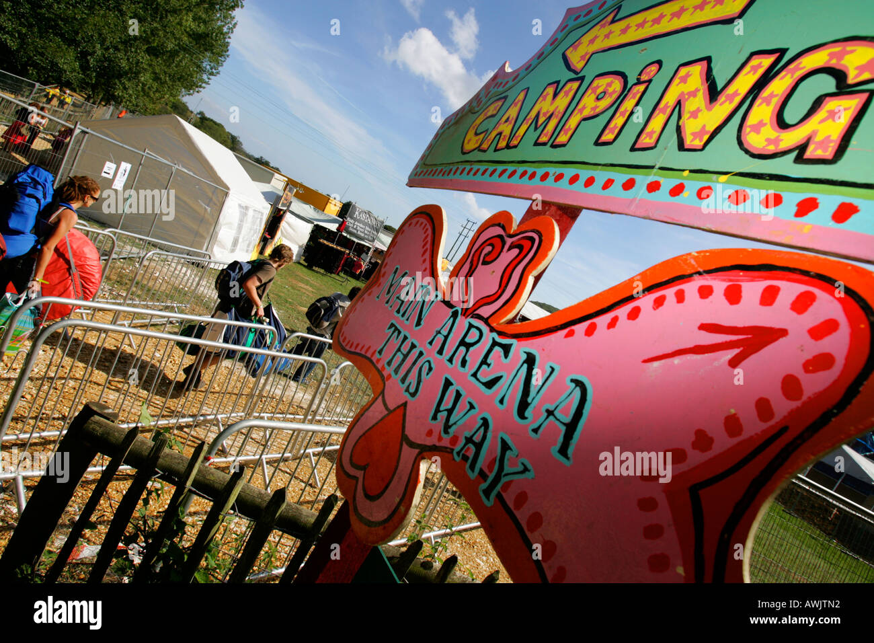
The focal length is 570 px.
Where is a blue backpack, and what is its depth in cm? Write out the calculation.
Position in the image: (234, 280)
Endpoints: (218, 300), (259, 259)
Size in the image = sqrt((259 - 218)^2 + (300 - 259)^2) = 58 px
True size: about 46.7 cm
Distance from the camera = focal length * true size / size in the image = 570 * 46.7 / 58 = 458.9 cm
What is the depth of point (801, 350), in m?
1.27
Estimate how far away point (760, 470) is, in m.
1.26
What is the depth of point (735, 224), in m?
1.45
